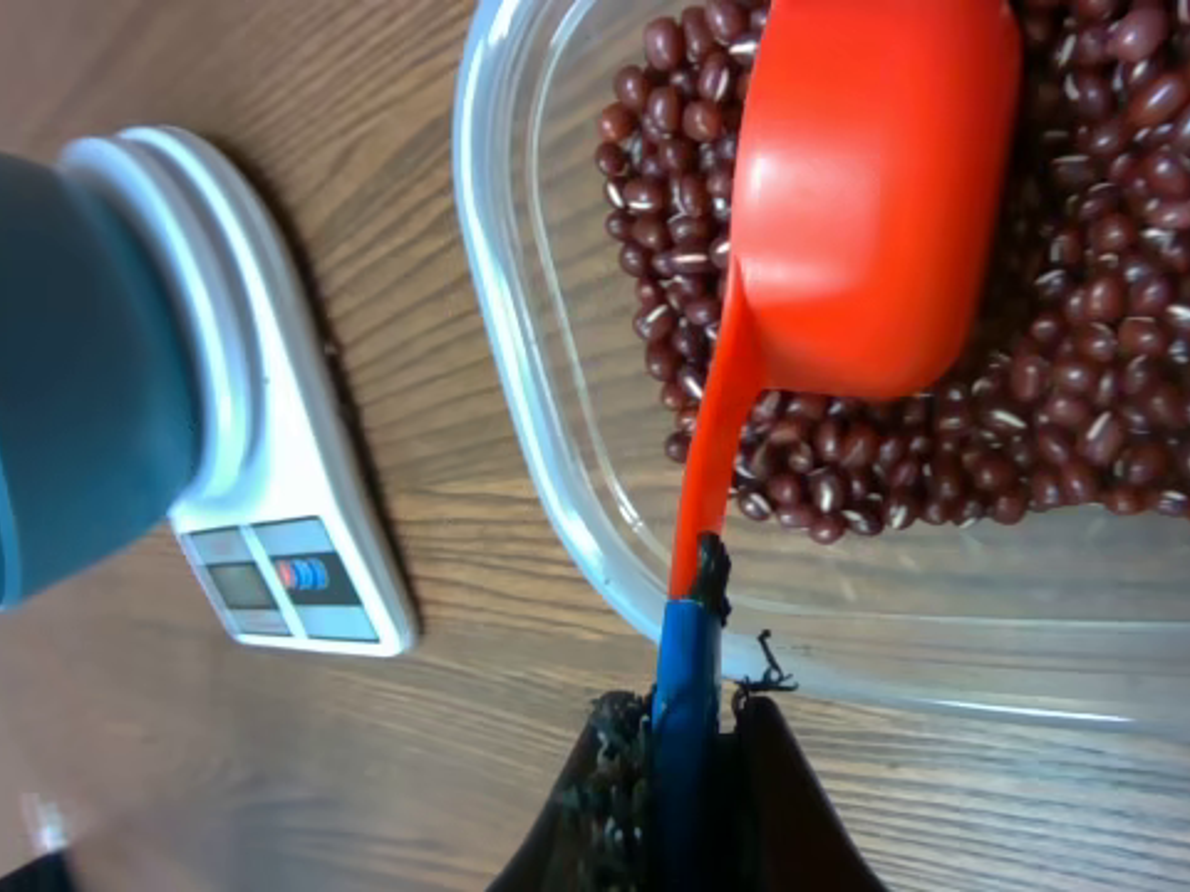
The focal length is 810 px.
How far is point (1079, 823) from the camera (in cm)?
17.6
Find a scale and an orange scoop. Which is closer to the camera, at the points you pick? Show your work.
Scale: at (278, 529), depth ≈ 32.3 cm
Orange scoop: at (883, 87), depth ≈ 10.1 cm
Comparison: 10.1 < 32.3
Answer: orange scoop
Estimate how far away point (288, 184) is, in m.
0.29
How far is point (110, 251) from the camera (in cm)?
26.4
